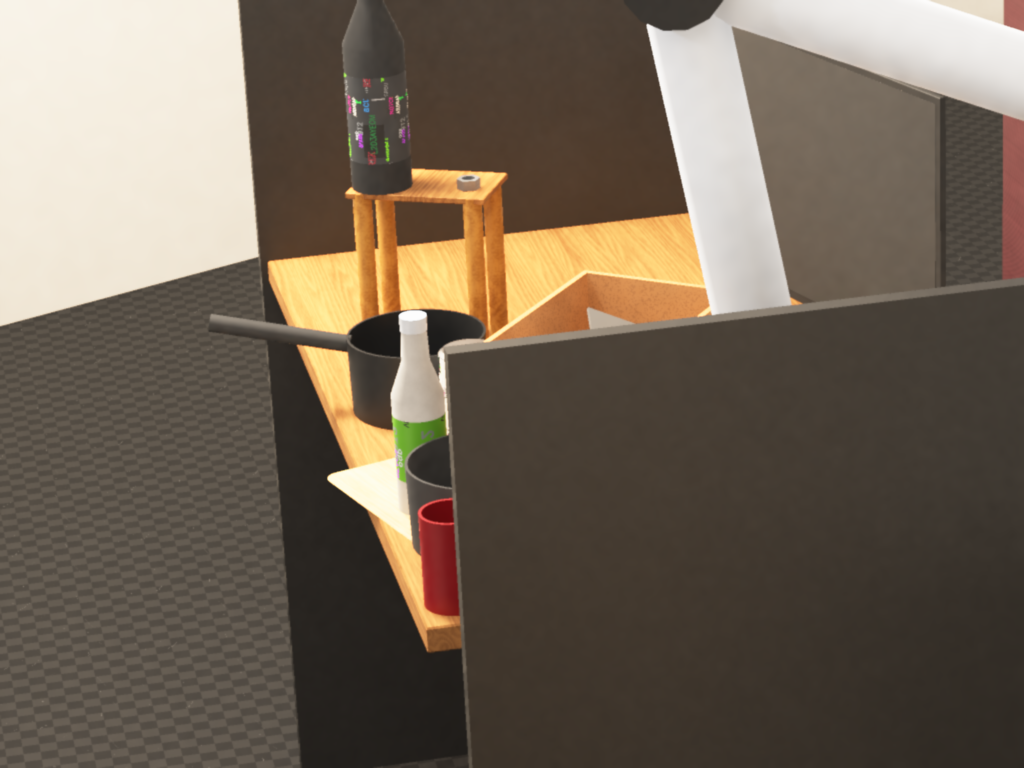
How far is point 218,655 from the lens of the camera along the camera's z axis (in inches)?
209.64

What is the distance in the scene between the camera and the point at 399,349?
13.670 ft

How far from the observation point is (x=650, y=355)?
3.141 meters

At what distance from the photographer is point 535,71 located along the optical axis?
4.621m

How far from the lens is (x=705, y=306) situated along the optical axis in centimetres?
396.3

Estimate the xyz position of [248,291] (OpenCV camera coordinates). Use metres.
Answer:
(-0.540, -0.190, 6.909)

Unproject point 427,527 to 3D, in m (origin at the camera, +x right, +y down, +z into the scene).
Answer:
(-0.088, 0.150, 3.523)

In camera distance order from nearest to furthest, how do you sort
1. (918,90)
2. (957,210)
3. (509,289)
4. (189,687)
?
(918,90)
(509,289)
(189,687)
(957,210)

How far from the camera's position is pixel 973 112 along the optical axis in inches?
307.40

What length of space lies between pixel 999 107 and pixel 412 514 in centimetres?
80.5

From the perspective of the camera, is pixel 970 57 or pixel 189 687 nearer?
pixel 970 57

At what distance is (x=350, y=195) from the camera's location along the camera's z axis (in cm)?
419.2

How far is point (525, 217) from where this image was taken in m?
4.693

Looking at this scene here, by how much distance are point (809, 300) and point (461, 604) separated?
1058 mm

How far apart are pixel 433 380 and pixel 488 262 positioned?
536mm

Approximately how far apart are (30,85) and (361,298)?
8.535 feet

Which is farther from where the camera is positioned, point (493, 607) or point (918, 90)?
point (918, 90)
